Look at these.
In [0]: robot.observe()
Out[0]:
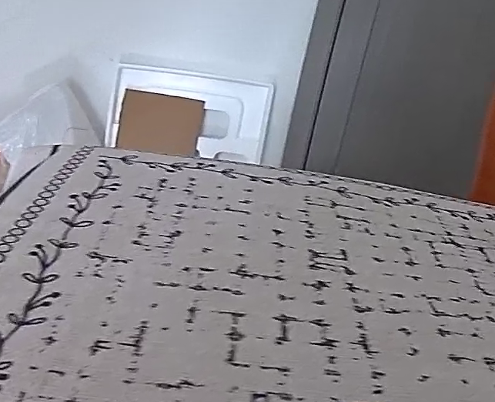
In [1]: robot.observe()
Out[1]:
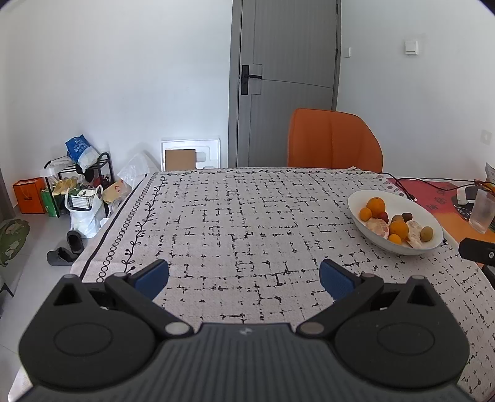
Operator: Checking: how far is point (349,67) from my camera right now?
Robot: about 139.2 centimetres
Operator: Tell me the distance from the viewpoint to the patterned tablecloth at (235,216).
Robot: about 39.6 centimetres
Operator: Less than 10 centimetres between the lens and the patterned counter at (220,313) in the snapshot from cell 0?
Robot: no
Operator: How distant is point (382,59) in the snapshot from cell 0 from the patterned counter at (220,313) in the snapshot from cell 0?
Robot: about 146.1 centimetres
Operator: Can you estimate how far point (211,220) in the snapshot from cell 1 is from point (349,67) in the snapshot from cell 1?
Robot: about 171.5 centimetres
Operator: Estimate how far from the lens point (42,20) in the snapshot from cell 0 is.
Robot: about 159.9 centimetres
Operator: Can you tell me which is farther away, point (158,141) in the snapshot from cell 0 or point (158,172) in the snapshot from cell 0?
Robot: point (158,141) in the snapshot from cell 0
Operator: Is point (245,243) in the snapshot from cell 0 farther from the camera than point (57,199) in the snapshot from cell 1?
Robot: no
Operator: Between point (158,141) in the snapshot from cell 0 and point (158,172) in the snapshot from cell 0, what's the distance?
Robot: about 123.6 centimetres
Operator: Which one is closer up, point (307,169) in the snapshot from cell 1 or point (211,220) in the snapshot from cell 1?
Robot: point (211,220) in the snapshot from cell 1
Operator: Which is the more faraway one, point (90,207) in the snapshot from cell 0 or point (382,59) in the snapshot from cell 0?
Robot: point (382,59) in the snapshot from cell 0
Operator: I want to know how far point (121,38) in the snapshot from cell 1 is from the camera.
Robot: about 121.0 centimetres
